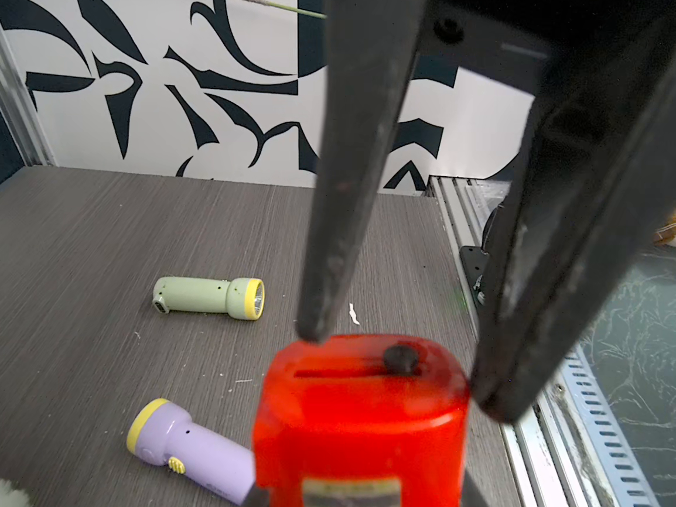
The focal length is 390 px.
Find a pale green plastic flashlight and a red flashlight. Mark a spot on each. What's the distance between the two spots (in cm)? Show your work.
Pale green plastic flashlight: at (178, 293), depth ≈ 46.1 cm
Red flashlight: at (358, 437), depth ≈ 5.7 cm
Offset across the image ≈ 20.8 cm
Depth offset = 46.1 - 5.7 = 40.4 cm
Distance = √(offset across the image² + depth offset²) = √(20.8² + 40.4²) = 45.4 cm
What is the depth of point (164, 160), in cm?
75.8
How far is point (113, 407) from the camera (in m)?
0.38
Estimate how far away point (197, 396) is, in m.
0.40
